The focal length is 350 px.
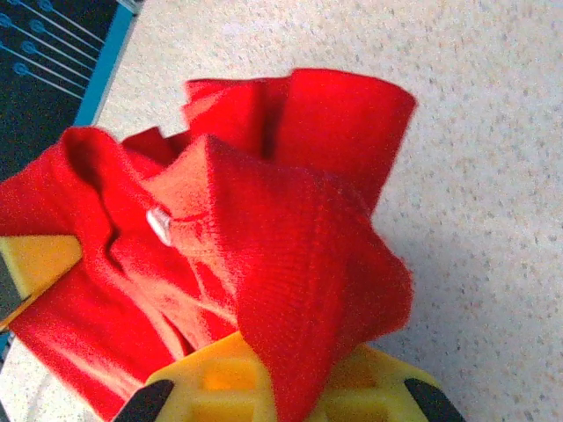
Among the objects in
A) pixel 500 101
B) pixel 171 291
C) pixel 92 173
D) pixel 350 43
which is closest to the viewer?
pixel 171 291

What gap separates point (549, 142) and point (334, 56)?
185 mm

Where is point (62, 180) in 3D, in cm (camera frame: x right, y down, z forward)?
(-11.8, -1.8, 18.3)

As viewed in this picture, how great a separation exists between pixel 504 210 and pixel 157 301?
209mm

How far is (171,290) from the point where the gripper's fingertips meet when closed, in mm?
81

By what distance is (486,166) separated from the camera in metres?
0.223

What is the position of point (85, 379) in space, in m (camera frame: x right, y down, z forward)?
(-0.113, 0.094, 0.195)

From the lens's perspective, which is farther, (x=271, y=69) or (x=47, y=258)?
(x=271, y=69)

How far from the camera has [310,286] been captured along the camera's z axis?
0.063 meters

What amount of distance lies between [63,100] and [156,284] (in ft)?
1.953

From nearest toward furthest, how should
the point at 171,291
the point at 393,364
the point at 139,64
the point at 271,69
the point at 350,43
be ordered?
the point at 393,364, the point at 171,291, the point at 350,43, the point at 271,69, the point at 139,64

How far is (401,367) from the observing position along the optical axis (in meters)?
0.067

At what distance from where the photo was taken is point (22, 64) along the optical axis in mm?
547

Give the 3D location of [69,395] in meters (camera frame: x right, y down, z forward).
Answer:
(-0.264, 0.223, 0.420)

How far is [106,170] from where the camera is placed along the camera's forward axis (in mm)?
180

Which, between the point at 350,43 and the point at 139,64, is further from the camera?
the point at 139,64

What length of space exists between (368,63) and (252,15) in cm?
17.9

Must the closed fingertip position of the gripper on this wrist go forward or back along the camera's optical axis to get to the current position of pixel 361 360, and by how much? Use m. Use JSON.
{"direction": "back", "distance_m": 0.022}

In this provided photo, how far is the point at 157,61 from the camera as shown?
1.595ft

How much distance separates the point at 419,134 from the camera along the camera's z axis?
25.3 centimetres

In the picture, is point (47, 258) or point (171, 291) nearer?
point (171, 291)

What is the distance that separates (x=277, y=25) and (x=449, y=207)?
0.265 m

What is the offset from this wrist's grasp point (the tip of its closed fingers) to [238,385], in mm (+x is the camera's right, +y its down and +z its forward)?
(-11, 1, -21)

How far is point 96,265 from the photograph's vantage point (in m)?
0.191

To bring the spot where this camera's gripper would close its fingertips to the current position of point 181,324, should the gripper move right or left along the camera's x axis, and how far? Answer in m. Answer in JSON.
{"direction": "left", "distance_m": 0.050}

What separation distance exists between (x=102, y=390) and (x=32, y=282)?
0.073m

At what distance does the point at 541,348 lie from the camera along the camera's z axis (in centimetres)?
18.7
